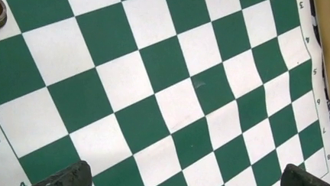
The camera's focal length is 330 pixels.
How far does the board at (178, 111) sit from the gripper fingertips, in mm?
138 millimeters.

